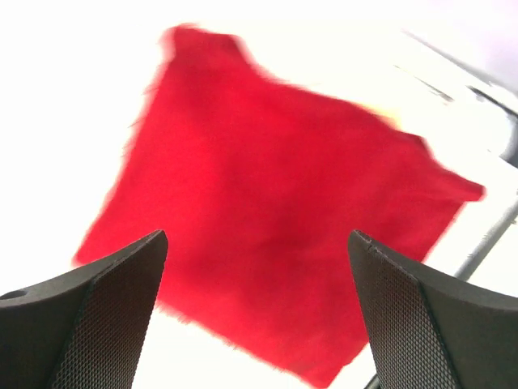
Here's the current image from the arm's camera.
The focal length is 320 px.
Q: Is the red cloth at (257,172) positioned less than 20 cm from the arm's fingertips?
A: yes
